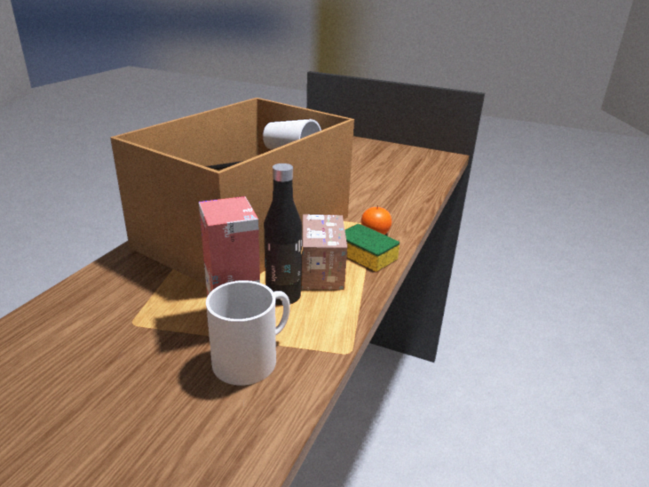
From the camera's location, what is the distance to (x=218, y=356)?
67.9 centimetres

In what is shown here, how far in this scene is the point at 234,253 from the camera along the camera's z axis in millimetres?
713

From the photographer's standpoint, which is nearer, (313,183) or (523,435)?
(313,183)

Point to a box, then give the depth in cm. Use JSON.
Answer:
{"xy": [229, 242], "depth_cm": 70.2}

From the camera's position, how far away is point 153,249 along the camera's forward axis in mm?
947

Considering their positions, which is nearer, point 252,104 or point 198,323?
point 198,323

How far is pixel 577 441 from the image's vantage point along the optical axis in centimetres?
163.9

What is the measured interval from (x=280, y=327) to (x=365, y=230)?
13.03 inches

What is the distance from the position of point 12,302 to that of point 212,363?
185.7 centimetres

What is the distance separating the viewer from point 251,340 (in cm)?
65.9

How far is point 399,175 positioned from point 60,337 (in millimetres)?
910

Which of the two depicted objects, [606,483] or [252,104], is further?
[606,483]

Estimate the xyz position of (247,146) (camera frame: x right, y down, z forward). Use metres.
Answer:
(-0.177, -0.223, 1.178)

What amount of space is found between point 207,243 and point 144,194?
0.819 ft

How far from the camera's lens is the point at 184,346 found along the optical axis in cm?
75.6

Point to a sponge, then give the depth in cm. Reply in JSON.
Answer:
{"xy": [370, 247], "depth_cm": 95.1}

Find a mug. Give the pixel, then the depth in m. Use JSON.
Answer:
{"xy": [244, 339], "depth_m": 0.654}

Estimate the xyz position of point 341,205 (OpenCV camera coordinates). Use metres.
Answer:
(0.036, -0.081, 1.104)

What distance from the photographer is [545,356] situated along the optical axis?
78.09 inches

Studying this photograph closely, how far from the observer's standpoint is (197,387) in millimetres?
687
